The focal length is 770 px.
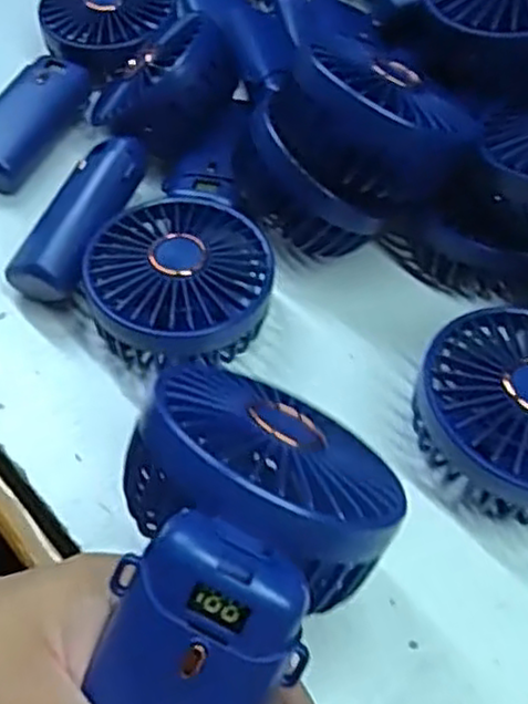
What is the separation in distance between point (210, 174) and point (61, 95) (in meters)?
0.117

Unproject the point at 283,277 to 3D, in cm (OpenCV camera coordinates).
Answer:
(1.0, -3.9, 39.7)

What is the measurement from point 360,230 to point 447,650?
7.01 inches

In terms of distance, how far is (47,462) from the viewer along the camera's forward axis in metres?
0.341

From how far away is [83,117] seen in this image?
44.8 cm

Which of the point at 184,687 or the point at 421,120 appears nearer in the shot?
the point at 184,687

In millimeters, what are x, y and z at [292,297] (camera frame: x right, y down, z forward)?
(14, -28, 390)

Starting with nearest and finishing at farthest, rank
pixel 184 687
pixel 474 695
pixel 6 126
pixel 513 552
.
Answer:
1. pixel 184 687
2. pixel 474 695
3. pixel 513 552
4. pixel 6 126

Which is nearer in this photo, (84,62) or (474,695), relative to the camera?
(474,695)

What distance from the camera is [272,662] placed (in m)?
0.194

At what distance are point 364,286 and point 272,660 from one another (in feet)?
0.786

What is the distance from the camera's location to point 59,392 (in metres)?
0.360

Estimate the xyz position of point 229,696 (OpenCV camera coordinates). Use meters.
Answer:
(-0.009, 0.081, 0.196)

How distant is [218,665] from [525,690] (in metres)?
0.163

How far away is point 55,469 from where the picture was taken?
1.114ft

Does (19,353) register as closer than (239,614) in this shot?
No

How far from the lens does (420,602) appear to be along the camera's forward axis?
320mm

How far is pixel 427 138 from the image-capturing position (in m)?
0.317

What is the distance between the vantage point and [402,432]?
0.359 meters

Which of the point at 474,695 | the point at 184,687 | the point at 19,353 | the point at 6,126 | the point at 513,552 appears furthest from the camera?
the point at 6,126

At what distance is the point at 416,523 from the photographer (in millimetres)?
335

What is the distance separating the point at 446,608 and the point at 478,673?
24 mm

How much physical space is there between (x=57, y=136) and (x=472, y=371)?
0.878 feet
